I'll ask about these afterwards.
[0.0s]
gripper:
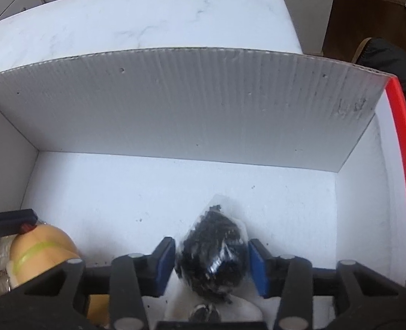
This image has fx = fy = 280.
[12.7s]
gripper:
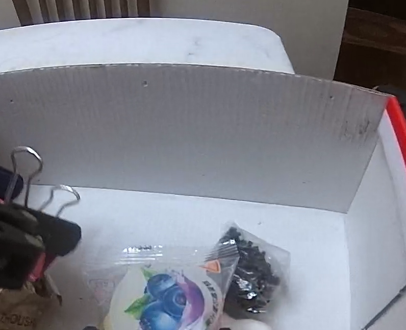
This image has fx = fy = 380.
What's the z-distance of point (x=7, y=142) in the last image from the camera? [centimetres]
Approx. 25.8 centimetres
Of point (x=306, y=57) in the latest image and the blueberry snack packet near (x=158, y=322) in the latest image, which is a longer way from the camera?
Point (x=306, y=57) in the latest image
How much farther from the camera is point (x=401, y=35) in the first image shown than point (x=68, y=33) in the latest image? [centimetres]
88.7 centimetres
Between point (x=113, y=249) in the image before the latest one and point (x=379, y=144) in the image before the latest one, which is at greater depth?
Point (x=113, y=249) in the image before the latest one
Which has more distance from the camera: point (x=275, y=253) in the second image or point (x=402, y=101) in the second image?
Point (x=402, y=101) in the second image
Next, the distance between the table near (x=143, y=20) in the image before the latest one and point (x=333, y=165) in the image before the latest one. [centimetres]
Approx. 29.8 centimetres
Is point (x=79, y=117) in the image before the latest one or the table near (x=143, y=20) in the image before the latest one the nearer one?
Point (x=79, y=117) in the image before the latest one
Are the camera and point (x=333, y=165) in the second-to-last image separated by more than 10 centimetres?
Yes
